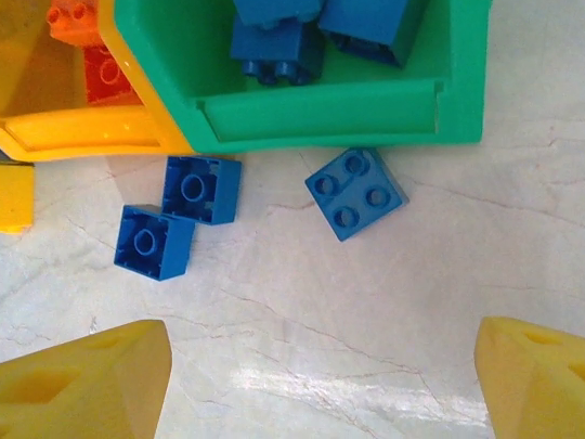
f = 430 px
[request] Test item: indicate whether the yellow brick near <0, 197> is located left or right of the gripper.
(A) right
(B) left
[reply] B
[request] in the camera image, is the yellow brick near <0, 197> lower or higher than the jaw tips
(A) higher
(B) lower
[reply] A
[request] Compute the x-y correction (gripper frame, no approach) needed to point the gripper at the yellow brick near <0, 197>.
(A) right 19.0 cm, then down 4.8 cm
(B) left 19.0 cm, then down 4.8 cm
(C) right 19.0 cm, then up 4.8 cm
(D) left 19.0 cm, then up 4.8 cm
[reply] B
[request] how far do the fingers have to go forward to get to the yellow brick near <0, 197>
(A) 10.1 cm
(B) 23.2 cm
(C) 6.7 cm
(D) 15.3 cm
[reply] D
